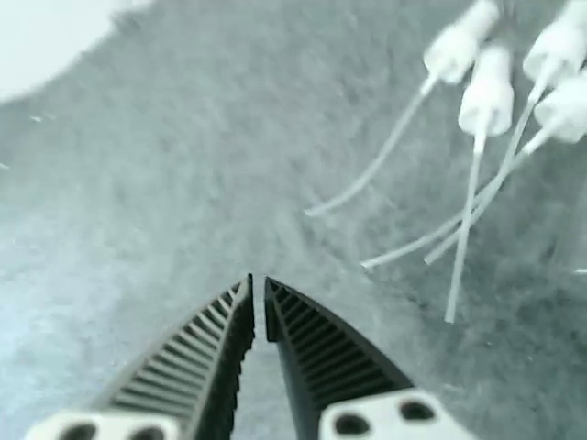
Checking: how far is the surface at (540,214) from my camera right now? 0.189 m
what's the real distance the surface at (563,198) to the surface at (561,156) 0.021 m
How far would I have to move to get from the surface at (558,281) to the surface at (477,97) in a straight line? 0.096 m
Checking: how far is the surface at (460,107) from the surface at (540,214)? 0.067 m
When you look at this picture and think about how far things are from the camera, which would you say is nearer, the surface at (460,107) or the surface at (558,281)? the surface at (558,281)
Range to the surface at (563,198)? 0.186 m
